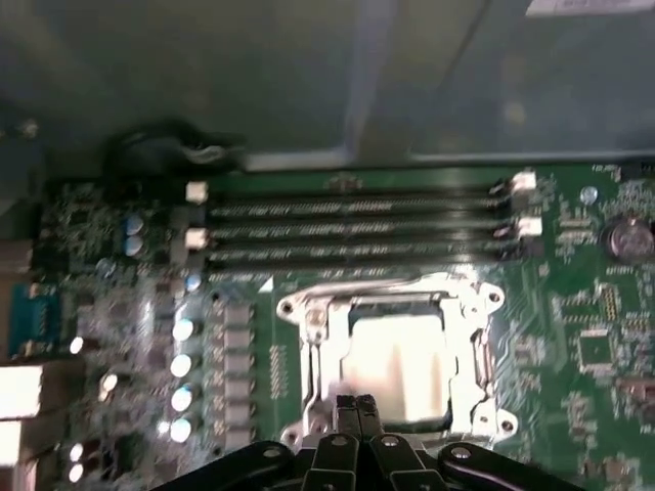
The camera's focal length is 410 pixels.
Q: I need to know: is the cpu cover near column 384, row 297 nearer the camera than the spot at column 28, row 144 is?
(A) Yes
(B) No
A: B
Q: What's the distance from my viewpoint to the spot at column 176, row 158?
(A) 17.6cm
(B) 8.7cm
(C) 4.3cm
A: A
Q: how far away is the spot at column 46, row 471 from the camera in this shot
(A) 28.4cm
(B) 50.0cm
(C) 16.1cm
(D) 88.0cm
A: C
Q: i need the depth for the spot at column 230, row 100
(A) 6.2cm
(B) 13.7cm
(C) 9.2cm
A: B
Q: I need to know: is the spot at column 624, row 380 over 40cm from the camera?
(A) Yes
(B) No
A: B
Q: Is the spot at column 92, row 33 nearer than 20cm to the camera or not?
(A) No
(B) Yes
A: B
